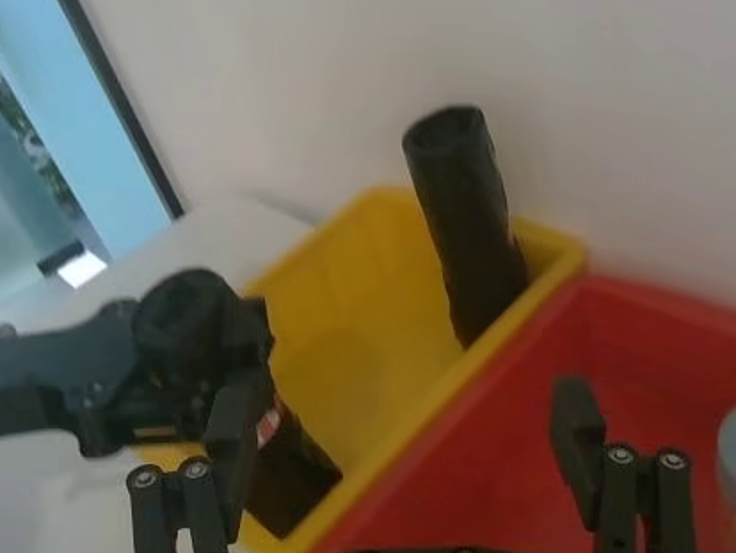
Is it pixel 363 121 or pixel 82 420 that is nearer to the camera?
pixel 82 420

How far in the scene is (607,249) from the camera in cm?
39.3

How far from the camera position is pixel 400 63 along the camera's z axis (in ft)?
1.41

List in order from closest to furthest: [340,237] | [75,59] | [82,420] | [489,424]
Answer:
[82,420]
[489,424]
[340,237]
[75,59]

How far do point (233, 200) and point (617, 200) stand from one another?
426mm

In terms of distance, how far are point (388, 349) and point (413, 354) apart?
0.81 inches

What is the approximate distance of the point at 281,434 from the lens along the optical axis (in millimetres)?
338

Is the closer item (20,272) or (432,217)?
(432,217)

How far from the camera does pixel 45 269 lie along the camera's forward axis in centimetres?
205.0

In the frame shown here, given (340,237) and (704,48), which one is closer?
(704,48)

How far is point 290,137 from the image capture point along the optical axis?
0.58 meters

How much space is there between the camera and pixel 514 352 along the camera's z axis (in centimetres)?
35.3

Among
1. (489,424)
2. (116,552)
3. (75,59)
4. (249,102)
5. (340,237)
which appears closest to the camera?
(489,424)

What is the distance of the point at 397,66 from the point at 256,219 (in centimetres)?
26.7

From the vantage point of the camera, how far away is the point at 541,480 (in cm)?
36.4

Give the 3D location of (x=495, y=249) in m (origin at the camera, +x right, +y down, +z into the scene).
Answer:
(0.067, -0.014, 0.367)

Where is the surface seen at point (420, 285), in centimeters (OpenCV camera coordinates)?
(3.8, 0.6, 50.6)

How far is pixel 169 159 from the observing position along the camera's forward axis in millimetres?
813

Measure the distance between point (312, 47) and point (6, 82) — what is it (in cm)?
112.3

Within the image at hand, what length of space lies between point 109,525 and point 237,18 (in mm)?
369

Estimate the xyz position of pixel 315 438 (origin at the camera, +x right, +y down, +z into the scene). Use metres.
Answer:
(-0.033, 0.100, 0.435)

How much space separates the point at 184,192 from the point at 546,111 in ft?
1.88

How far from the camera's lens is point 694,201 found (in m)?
0.33
